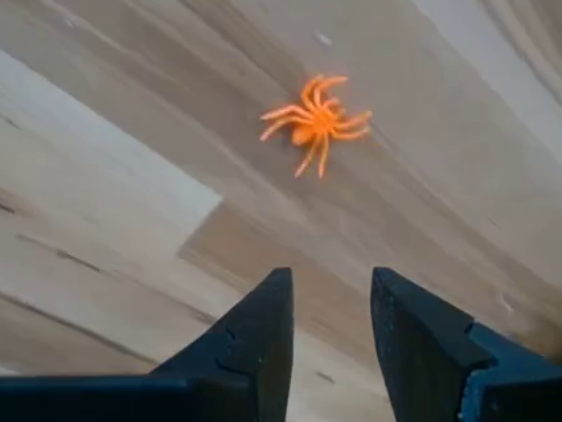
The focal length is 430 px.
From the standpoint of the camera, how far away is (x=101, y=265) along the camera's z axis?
170 mm

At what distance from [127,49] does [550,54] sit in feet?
0.43

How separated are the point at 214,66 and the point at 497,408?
11.7 cm

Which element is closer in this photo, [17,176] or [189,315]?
[17,176]

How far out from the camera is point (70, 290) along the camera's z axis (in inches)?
6.92

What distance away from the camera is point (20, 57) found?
0.428 ft

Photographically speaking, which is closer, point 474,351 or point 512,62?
point 474,351

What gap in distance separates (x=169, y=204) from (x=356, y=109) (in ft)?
0.24

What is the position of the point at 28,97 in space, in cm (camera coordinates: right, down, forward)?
(-7.9, -3.6, 13.6)

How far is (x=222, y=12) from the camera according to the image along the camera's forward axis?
0.12 metres

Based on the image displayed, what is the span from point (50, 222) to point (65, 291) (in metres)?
0.03

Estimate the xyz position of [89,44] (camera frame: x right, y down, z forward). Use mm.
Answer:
(-57, -49, 129)

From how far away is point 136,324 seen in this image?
7.35 inches

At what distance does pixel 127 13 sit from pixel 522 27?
11.9 centimetres

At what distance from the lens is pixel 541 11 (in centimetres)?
12.6

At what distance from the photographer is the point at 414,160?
0.495 feet

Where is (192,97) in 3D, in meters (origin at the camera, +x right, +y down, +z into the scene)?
(-0.028, -0.036, 0.138)

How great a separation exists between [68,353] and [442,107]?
0.19 meters

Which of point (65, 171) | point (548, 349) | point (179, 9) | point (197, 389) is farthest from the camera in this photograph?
point (548, 349)

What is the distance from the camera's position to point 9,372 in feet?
0.65

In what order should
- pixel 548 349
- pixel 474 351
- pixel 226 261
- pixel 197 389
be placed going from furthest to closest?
pixel 548 349 > pixel 226 261 > pixel 474 351 > pixel 197 389

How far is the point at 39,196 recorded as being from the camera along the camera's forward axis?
6.06 inches
